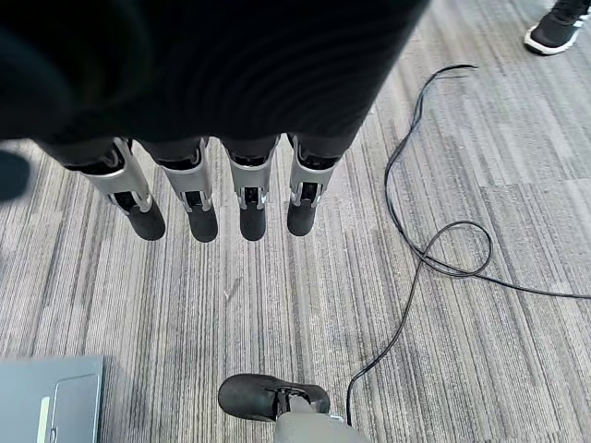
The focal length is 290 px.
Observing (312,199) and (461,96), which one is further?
(461,96)

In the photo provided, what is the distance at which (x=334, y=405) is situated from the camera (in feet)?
1.654

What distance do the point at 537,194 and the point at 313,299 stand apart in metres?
0.543

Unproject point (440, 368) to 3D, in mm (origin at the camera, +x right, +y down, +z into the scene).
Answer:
(288, 238, 523)

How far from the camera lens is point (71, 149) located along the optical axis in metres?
0.063

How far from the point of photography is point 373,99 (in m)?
0.064

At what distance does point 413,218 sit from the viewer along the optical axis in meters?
0.615

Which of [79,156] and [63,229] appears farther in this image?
[63,229]

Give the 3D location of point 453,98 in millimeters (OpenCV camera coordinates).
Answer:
(434, -347, 730)

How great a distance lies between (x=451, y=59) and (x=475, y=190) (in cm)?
39.0

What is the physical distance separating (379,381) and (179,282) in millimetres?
416

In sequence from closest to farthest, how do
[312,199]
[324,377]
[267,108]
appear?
1. [267,108]
2. [312,199]
3. [324,377]

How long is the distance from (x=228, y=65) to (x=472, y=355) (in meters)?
0.647

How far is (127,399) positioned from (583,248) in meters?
0.929

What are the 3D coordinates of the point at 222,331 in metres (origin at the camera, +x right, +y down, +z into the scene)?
(-0.111, 0.180, 0.549)

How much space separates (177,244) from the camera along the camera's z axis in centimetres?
60.4

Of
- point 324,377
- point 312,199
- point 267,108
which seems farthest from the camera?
point 324,377

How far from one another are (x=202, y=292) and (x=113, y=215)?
262 mm

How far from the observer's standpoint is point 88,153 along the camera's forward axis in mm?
67

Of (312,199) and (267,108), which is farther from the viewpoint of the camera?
(312,199)

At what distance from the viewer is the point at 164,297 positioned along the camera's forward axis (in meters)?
0.569

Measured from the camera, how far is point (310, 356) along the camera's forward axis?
20.97 inches

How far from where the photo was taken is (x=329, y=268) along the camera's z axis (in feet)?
1.933
